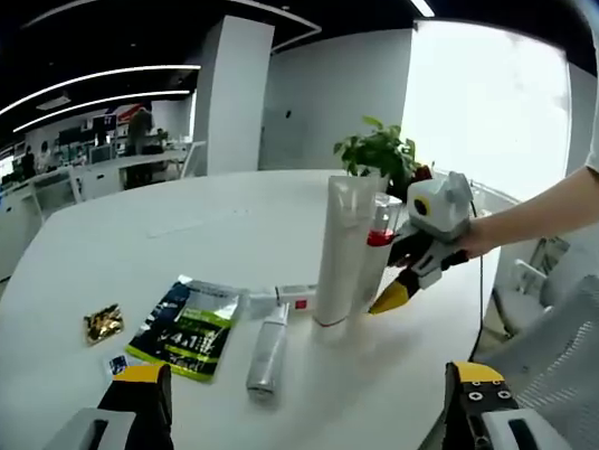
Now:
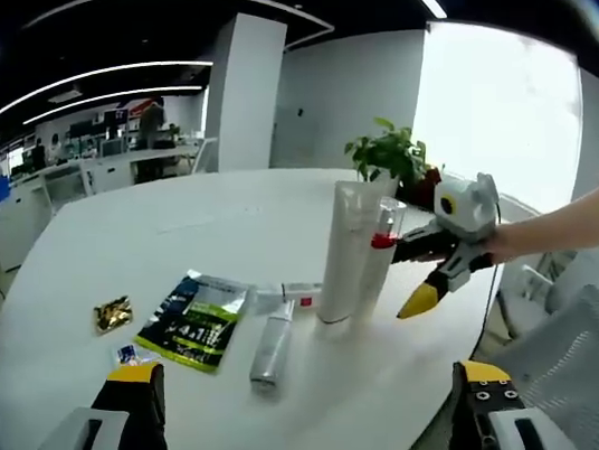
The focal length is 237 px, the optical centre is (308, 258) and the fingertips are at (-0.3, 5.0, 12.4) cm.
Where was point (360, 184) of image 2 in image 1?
[354, 179]
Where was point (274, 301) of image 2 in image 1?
[268, 305]
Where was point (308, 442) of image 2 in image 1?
out of view
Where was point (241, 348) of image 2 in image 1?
[236, 355]
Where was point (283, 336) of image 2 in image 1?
[279, 341]
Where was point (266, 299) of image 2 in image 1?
[259, 303]
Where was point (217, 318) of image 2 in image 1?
[210, 324]
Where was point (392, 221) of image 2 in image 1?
[388, 217]
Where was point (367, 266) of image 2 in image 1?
[363, 266]
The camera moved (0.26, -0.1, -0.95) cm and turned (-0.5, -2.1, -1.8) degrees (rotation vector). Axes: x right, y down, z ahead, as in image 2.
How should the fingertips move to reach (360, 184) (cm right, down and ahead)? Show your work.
Same point in image 1: (354, 179)
Lens distortion: small
Without the rotation = (354, 179) rotated by (0.5, 2.1, 1.8) degrees = (366, 178)
Parallax in x = 366 − 360 = 6 px, too small to triangulate
Estimated depth ≈ 19.6 cm
Right of the camera ≈ 4.5 cm
Down from the camera ≈ -6.4 cm
Offset = (right, down, depth) − fingertips = (4.5, -6.4, 19.6) − (-0.3, 5.0, 12.4) = (4.8, -11.4, 7.2) cm
Is that point where the fingertips would close? no
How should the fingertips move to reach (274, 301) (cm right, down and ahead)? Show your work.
Same point in image 1: (268, 305)
Lens distortion: small
Without the rotation = (268, 305) rotated by (0.5, 2.1, 1.8) degrees = (276, 301)
Parallax in x = 276 − 274 = 2 px, too small to triangulate
Estimated depth ≈ 30.8 cm
Right of the camera ≈ -4.5 cm
Down from the camera ≈ 5.8 cm
Offset = (right, down, depth) − fingertips = (-4.5, 5.8, 30.8) − (-0.3, 5.0, 12.4) = (-4.2, 0.8, 18.4) cm
Is that point where the fingertips would close? no
